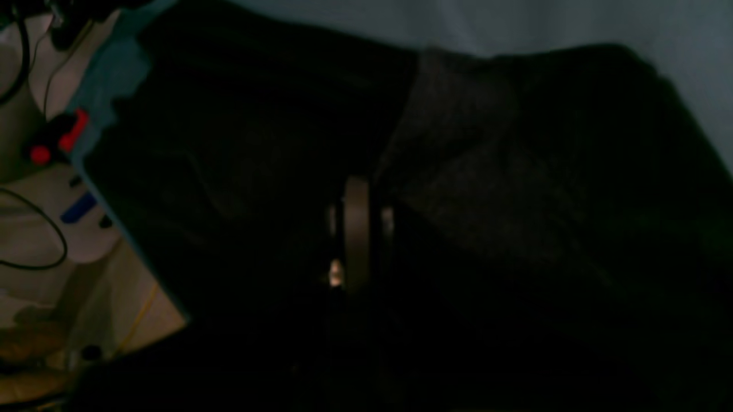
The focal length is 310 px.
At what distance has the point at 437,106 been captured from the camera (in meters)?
0.17

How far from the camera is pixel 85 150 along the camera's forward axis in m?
0.35

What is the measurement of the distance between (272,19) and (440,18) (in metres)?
0.15

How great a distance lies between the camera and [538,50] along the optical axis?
0.18 metres

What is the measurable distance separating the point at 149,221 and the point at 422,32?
0.902ft

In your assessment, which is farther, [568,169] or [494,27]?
[494,27]

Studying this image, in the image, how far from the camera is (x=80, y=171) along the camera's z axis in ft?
1.15

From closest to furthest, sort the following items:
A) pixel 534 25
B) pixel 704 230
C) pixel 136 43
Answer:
pixel 704 230, pixel 534 25, pixel 136 43

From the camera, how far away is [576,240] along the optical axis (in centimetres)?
14.2

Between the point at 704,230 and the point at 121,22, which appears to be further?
the point at 121,22

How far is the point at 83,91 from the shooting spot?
1.274 ft

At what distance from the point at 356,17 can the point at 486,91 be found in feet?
0.43

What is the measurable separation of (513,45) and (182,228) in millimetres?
277

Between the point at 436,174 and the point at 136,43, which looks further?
the point at 136,43

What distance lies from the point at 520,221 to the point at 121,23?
504 mm

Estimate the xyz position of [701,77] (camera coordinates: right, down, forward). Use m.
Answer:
(0.161, -0.062, 0.148)

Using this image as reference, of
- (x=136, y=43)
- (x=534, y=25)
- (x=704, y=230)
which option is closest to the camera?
(x=704, y=230)

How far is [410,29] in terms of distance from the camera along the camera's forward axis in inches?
8.54

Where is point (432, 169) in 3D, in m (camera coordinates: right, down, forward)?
(0.034, -0.020, 0.164)

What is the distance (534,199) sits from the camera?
0.15m

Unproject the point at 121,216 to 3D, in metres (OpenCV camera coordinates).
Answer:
(-0.234, 0.009, 0.296)

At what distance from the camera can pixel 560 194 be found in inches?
5.84

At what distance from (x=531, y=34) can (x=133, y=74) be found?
0.39m
